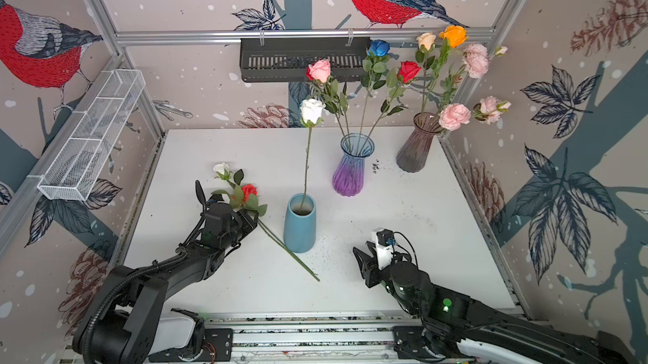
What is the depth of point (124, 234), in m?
1.004
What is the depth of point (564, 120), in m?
0.714
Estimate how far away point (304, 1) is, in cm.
92.1
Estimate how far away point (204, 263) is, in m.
0.627
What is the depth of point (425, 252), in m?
0.920
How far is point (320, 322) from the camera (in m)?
0.803
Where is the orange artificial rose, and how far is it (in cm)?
(455, 35), 88.5 cm
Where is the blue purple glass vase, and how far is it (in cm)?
(349, 175), 109.8 cm
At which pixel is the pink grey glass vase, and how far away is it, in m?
(412, 156), 1.072 m
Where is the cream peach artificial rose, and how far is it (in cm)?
(426, 40), 90.1 cm
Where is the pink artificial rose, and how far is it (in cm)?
(336, 103), 86.7 cm
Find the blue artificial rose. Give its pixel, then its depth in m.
(376, 62), 0.854 m
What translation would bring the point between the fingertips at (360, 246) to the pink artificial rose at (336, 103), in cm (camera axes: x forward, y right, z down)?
5.6, -5.4, -39.9
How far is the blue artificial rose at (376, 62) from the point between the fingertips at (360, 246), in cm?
51.7
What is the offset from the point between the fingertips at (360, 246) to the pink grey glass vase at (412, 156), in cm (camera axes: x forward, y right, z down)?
26.1, 25.2, -24.5
